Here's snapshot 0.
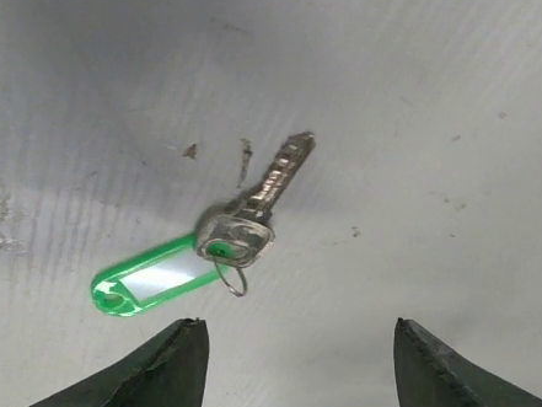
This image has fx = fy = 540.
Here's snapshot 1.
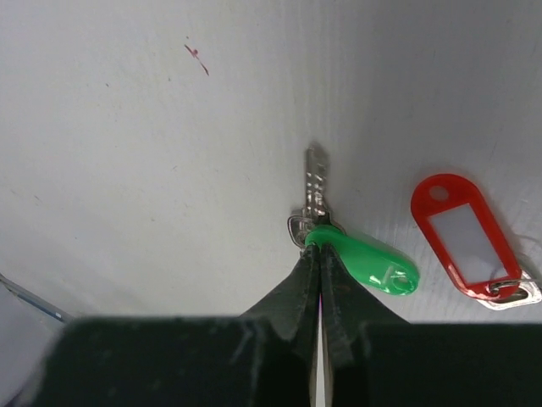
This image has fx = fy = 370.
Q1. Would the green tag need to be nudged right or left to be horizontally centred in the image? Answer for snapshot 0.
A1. Right.

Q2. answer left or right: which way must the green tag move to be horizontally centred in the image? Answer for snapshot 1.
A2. Left.

